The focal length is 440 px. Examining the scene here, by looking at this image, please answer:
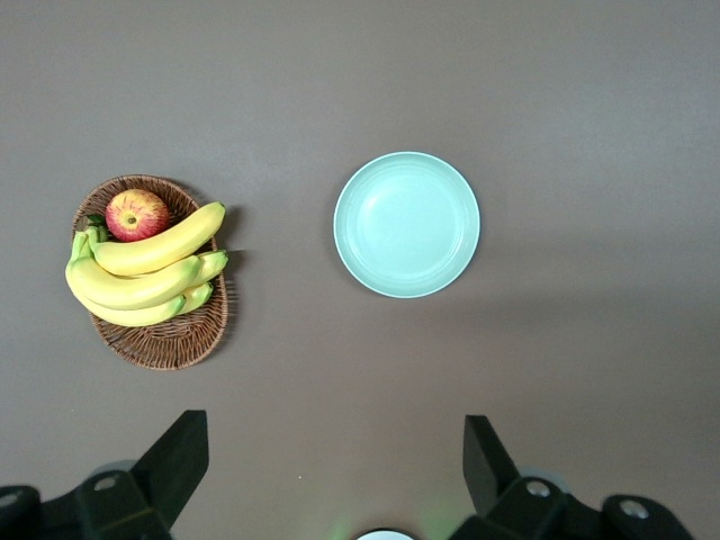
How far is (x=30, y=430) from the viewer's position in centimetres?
69.1

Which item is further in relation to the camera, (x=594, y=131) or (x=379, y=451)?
(x=379, y=451)

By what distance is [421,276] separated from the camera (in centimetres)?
62.0

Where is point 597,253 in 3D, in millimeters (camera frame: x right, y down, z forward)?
(335, -30, 619)

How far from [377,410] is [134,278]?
1.283ft

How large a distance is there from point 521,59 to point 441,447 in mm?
572

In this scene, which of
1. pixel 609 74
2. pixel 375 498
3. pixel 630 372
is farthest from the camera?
pixel 375 498

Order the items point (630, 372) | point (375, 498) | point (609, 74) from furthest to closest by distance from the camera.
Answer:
point (375, 498) → point (630, 372) → point (609, 74)

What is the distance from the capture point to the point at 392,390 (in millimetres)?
662

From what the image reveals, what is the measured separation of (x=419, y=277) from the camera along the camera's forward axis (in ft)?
2.037

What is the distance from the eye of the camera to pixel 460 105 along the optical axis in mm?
590

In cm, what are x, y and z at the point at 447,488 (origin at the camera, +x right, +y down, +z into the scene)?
(13.3, 34.0, 68.8)

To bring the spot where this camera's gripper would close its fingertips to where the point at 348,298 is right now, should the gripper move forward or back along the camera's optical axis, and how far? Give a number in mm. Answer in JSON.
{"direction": "forward", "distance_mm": 476}

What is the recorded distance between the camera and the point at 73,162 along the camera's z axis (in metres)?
0.616

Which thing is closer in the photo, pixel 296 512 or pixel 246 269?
pixel 246 269

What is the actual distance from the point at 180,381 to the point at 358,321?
0.292 meters

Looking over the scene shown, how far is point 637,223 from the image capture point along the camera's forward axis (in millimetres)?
611

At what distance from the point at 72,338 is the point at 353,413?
1.465ft

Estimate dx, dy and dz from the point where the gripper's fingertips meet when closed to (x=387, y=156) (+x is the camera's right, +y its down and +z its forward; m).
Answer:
(0.042, -0.219, 0.417)

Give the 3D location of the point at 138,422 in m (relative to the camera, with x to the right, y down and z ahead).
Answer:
(-0.355, 0.233, 0.684)

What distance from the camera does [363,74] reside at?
587 mm

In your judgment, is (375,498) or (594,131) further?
(375,498)

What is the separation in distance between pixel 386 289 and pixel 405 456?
27.3 centimetres

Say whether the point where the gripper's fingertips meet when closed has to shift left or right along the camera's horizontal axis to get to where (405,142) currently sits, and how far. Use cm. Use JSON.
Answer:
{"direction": "right", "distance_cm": 6.8}

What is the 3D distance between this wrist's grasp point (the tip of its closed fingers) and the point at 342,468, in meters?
0.578

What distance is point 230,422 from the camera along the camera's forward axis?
679 mm

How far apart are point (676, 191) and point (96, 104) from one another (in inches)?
32.20
